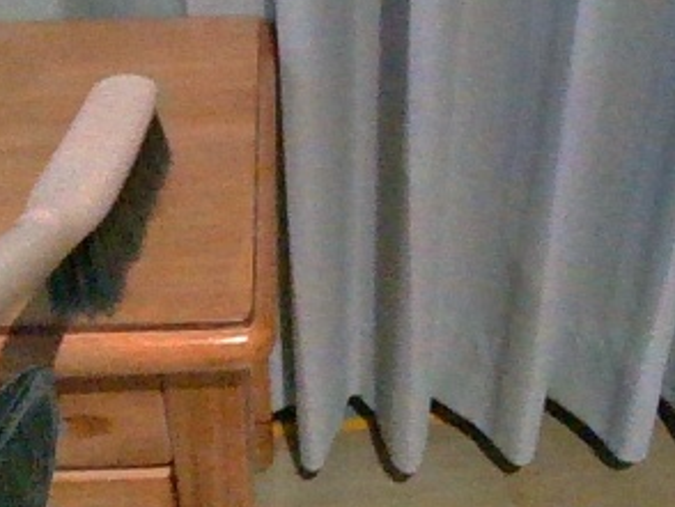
does the point at (609, 480) sit closer to the lens than the point at (361, 209) does
Answer:
No.
Estimate depth: the point at (522, 398).
Answer:
38.6 in.
For this image, determine the depth of the point at (3, 86).
Answer:
24.6 in.
Check the photo: how much farther is the point at (480, 453) than the point at (308, 354)?
Answer:
6.0 in.
Work out how far the point at (522, 398) is from the point at (308, 354).
Answer:
9.3 in.
please estimate depth for the point at (58, 301)
Answer:
16.7 in.
What's the straight distance from the point at (480, 453) over to the point at (609, 480)?
Answer:
5.8 in.
Estimate, in the real 3D scene, the distance from the point at (361, 209) to the point at (58, 301).
Answer:
19.2 in.
